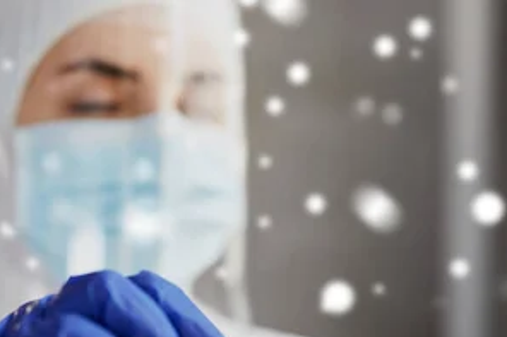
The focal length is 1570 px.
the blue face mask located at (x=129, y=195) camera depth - 82.6 cm
